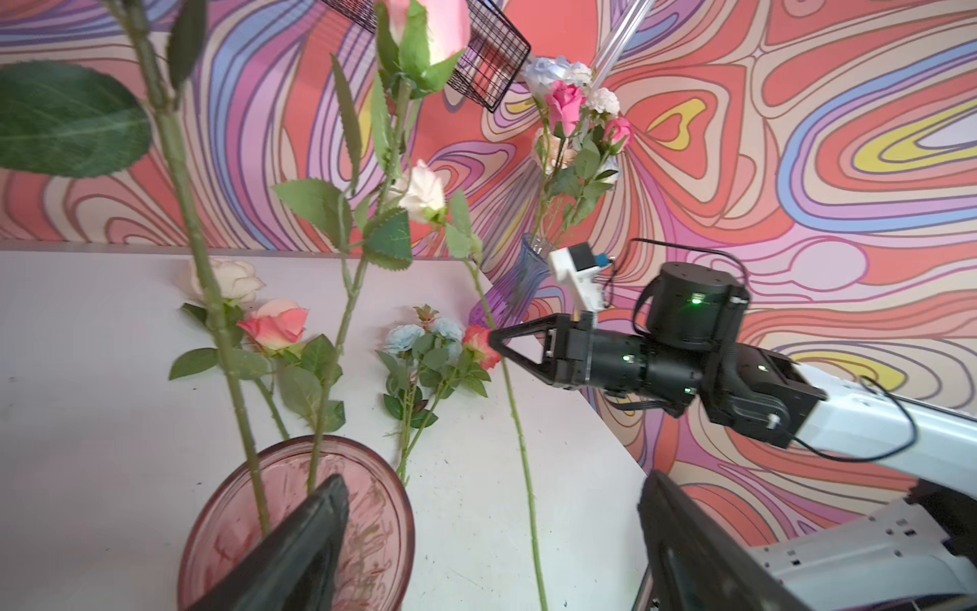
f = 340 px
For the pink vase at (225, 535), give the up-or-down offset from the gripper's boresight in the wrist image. Down 7.0 cm.
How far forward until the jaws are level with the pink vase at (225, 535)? Approx. 3.3 cm.
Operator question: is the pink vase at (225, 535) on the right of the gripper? No.
